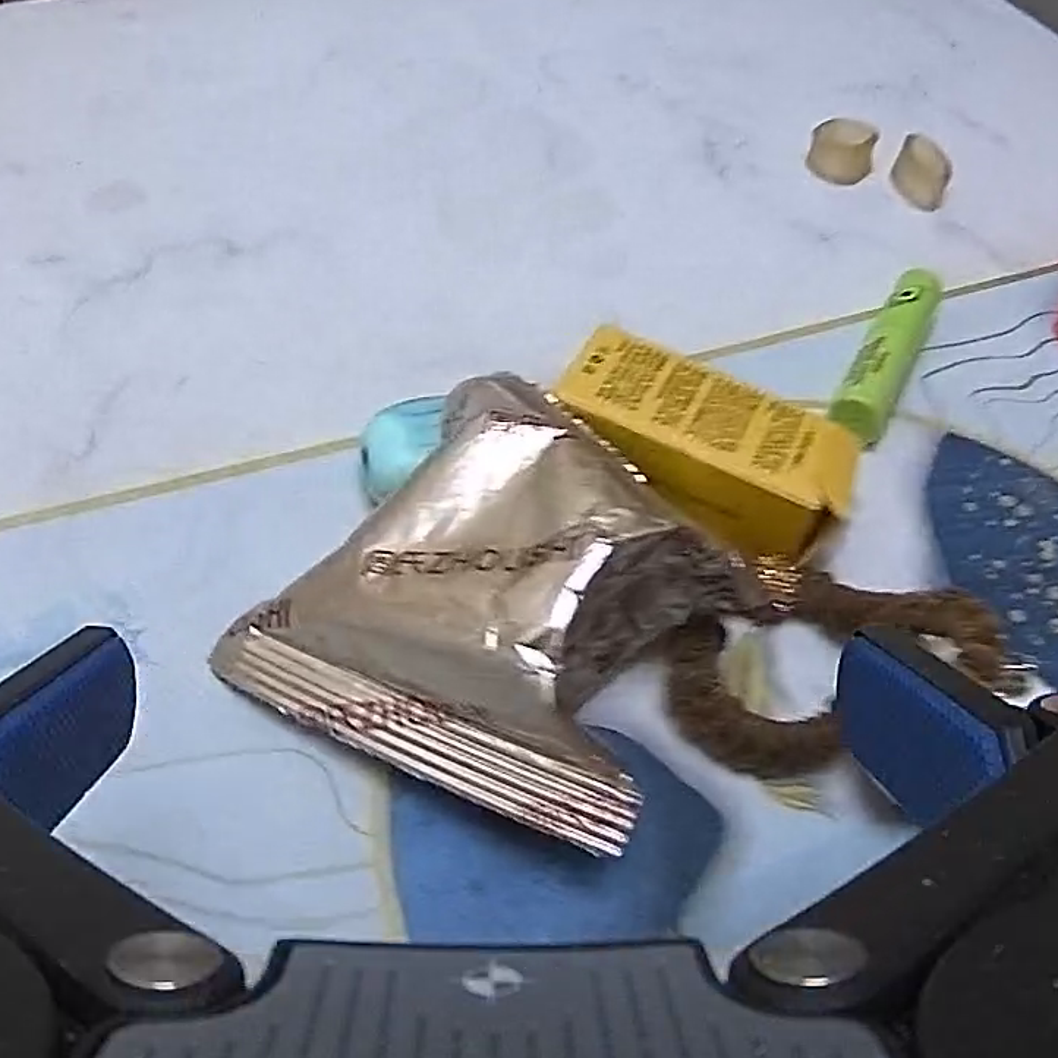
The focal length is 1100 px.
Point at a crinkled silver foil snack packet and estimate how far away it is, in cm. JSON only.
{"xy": [519, 572], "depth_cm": 20.7}
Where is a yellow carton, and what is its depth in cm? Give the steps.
Location: (764, 472)
Endpoints: (578, 356), (835, 516)
Span in pixels = √((835 − 578)² + (516 − 356)²) = 303 px
Actual span ≈ 7.5 cm
Depth = focal length × actual span / span in pixels = 1100 × 7.5 / 303 = 27.2 cm
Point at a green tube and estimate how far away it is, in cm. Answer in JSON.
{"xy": [894, 333], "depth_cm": 32.6}
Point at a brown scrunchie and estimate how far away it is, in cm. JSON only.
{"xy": [748, 743], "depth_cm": 22.3}
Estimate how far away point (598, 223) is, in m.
0.377
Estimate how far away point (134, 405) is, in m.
0.290
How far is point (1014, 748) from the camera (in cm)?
9.6
